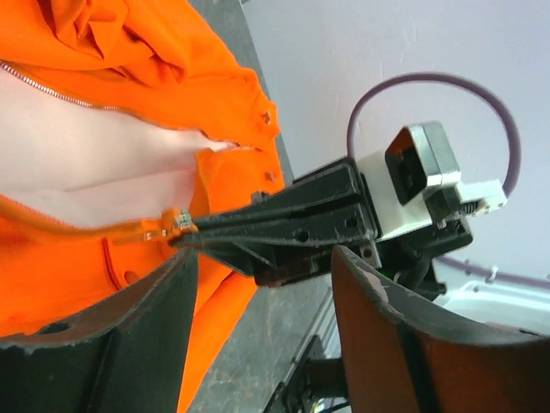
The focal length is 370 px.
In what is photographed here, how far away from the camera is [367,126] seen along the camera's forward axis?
0.810 meters

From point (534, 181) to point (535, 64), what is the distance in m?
0.218

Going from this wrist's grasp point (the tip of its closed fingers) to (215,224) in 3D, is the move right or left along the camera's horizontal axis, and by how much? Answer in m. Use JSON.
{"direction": "left", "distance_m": 0.033}

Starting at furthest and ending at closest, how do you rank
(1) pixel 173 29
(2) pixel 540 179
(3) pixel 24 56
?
(2) pixel 540 179, (1) pixel 173 29, (3) pixel 24 56

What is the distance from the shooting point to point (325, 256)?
0.266 meters

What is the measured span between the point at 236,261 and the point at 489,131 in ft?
2.208

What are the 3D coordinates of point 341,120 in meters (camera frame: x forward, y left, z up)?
(0.824, -0.147, 0.191)

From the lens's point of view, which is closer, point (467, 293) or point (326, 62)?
point (467, 293)

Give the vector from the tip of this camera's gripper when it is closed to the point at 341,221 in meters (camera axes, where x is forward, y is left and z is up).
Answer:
(0.090, -0.047, 0.009)

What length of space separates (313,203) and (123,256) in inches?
7.44

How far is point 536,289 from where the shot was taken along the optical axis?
383 millimetres

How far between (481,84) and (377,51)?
0.213 meters

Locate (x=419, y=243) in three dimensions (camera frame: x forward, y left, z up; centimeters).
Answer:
(30.8, -11.9, -3.1)

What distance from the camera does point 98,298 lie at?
298 millimetres

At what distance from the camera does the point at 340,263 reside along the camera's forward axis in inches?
5.03

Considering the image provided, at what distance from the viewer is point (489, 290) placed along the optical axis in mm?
373

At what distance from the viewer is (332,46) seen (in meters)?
0.805

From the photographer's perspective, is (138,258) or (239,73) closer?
(138,258)

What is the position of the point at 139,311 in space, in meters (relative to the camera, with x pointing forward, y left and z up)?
(0.084, 0.031, -0.024)

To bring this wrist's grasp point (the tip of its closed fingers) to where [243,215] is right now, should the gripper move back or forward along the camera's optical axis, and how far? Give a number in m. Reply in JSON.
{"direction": "forward", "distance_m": 0.090}

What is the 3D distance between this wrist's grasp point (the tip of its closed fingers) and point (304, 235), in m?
0.095

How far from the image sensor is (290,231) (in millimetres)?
239

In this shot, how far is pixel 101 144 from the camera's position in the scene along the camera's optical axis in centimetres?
35.3

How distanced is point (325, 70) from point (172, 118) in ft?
1.540

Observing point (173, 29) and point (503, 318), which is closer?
point (503, 318)

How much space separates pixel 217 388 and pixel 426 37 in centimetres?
73.3

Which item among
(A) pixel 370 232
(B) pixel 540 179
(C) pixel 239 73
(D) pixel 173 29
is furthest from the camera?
(B) pixel 540 179
